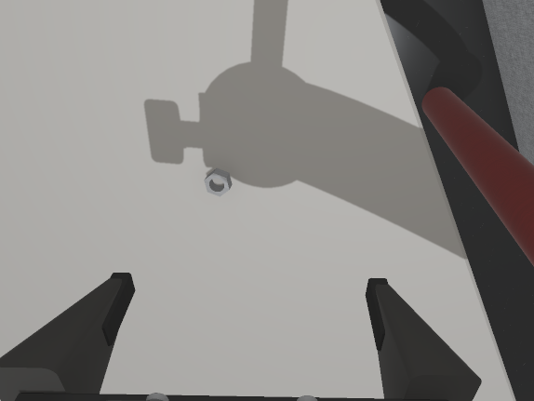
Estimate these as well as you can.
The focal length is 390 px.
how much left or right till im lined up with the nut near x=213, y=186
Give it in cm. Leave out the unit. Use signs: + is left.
+3
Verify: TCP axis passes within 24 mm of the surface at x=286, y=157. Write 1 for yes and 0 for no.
1
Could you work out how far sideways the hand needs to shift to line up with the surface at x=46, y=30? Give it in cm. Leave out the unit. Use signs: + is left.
+11
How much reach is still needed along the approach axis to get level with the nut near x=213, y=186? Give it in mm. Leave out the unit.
88
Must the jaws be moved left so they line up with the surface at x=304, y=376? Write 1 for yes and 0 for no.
0
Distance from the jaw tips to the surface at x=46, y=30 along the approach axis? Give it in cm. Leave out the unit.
11
